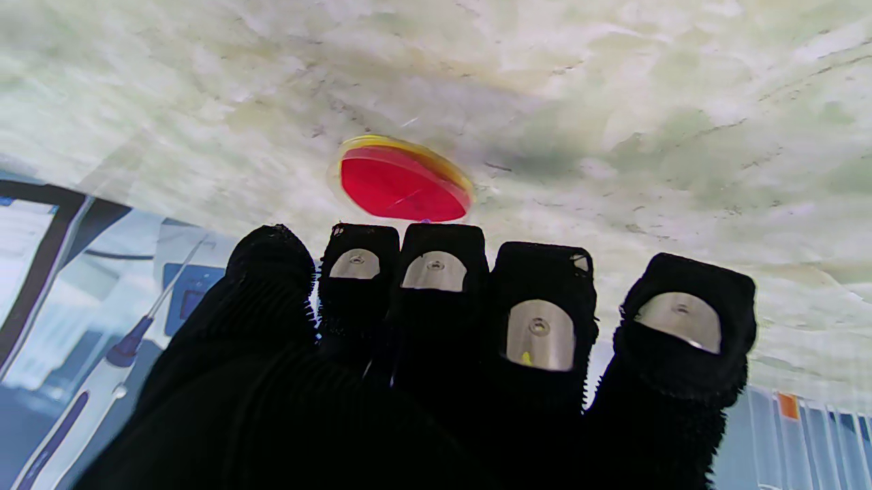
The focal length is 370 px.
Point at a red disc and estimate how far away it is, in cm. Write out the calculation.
Location: (398, 191)
Edge pixels: (340, 175), (465, 193)
Span in the image = √((465 − 340)² + (193 − 175)²) = 126 px
Physical span ≈ 7.4 cm
Depth = focal length × physical span / span in the image = 370 × 7.4 / 126 = 21.7 cm
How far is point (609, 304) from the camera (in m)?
0.310
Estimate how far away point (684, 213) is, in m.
0.174
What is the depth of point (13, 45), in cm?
20.7
